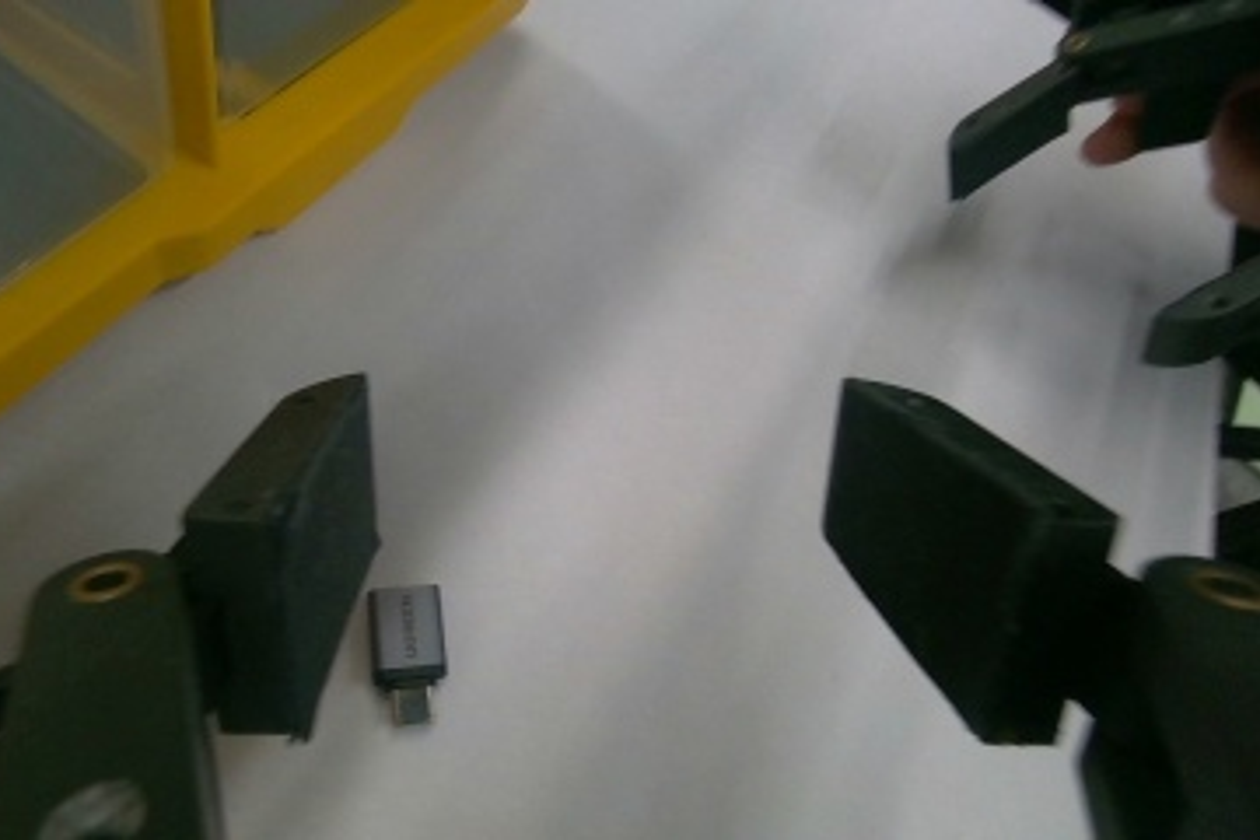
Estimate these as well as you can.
Please tell me the depth of the small grey adapter seen at x=407, y=642 as seen from the camera.
5.9 inches
Judging by the image, how wide do you think the small grey adapter seen at x=407, y=642 is?
0.5 inches
Need to know how long the small grey adapter seen at x=407, y=642 is before moving on.
1.0 inches
